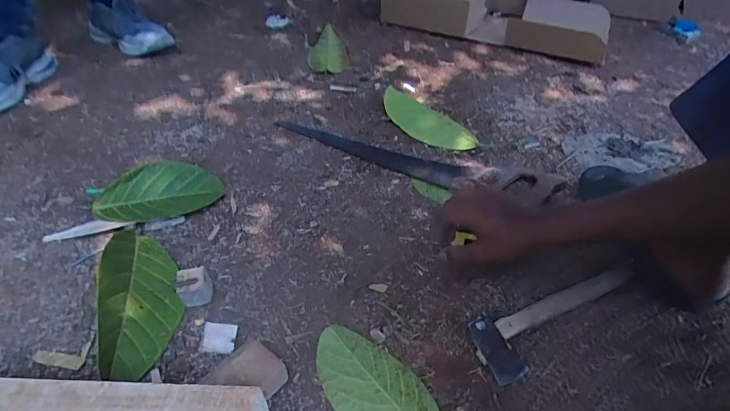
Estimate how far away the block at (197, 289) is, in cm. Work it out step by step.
Edges: (195, 267), (195, 306)
True size ≈ 4.8 cm
Size in the image = 306 − 267 = 39 px
Focal length ≈ 440 px
Distance from the camera = focal length × true size ÷ size in the image = 440 × 4.8 ÷ 39 = 54.2 cm
